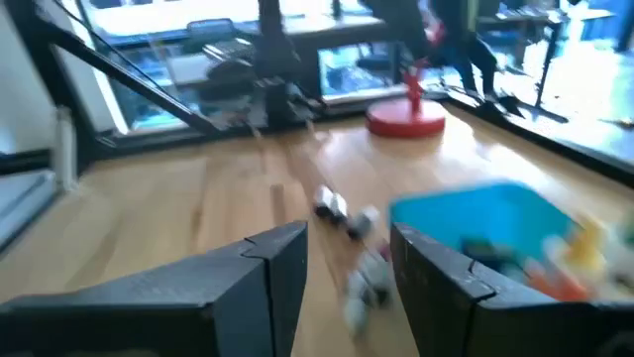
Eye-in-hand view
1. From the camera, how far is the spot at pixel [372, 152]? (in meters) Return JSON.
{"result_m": 0.522}
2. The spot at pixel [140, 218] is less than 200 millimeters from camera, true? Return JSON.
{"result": false}
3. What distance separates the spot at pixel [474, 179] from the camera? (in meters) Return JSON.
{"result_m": 0.419}
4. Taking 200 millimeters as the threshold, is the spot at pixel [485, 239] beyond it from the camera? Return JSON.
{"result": true}
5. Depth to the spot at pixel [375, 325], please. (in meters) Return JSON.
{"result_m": 0.247}
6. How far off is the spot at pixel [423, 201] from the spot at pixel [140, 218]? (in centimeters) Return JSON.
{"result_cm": 35.2}
